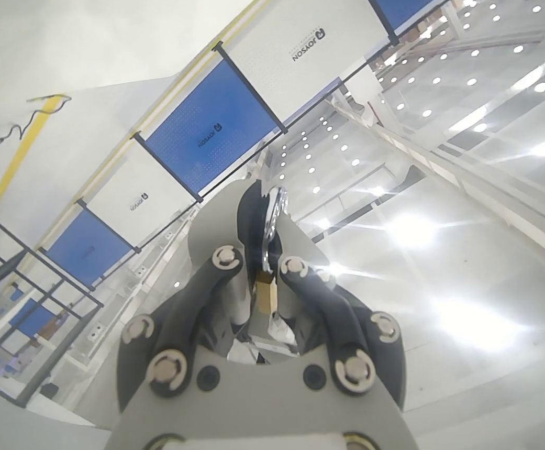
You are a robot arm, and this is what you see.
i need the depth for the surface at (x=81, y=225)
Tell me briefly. In this image, the depth of the surface at (x=81, y=225) is roughly 3.90 m.
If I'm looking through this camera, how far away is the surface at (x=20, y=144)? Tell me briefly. Relative to the camera, the surface at (x=20, y=144) sits at a depth of 1.36 m.
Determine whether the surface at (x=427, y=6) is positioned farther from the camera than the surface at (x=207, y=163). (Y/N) N.
